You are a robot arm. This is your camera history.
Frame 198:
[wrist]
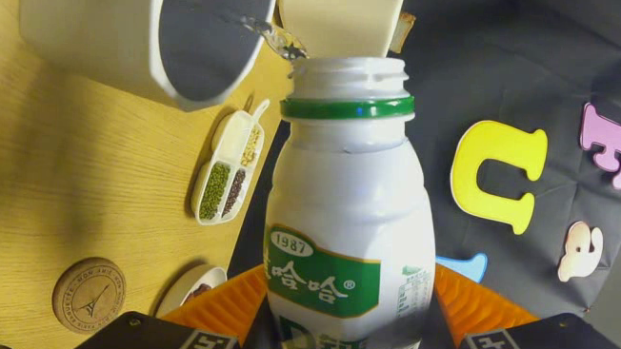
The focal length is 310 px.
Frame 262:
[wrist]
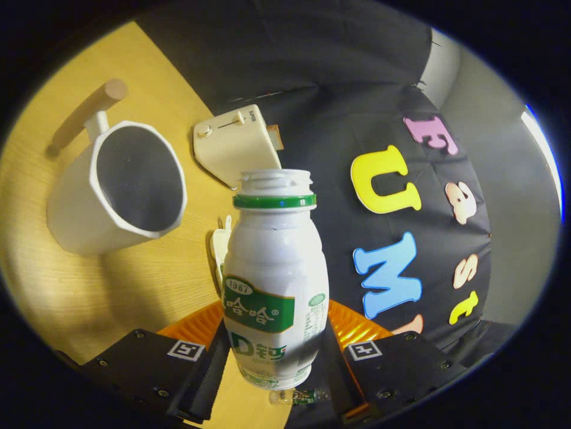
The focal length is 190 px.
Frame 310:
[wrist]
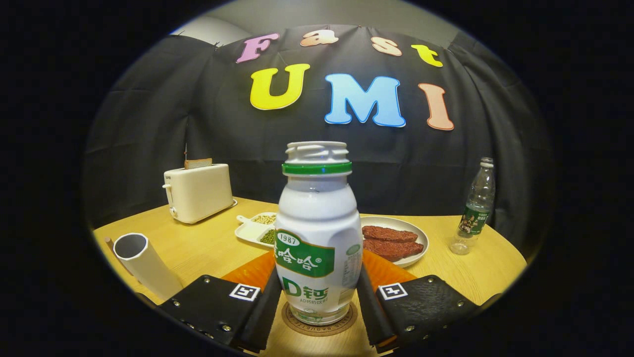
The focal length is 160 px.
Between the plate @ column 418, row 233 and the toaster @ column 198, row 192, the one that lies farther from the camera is the toaster.
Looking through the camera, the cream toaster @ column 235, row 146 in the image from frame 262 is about 13.9 inches away.
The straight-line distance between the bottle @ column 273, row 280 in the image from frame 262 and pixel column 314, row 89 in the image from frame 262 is 48.8 inches.
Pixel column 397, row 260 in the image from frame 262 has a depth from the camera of 27.6 inches.
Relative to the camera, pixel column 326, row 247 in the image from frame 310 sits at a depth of 2.8 inches.
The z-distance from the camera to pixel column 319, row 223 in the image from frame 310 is 2.9 inches.
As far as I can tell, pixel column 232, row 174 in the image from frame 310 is 30.2 inches from the camera.
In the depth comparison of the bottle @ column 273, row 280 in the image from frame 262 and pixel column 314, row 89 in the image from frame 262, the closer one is the bottle @ column 273, row 280 in the image from frame 262.
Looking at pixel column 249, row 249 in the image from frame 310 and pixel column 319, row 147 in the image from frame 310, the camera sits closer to pixel column 319, row 147 in the image from frame 310.
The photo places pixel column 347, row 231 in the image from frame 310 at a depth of 3.0 inches.
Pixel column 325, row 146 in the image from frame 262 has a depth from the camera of 32.8 inches.
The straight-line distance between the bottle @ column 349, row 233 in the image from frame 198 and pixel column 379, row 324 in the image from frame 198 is 1.5 inches.
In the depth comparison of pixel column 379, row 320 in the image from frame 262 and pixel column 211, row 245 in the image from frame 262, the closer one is pixel column 211, row 245 in the image from frame 262.
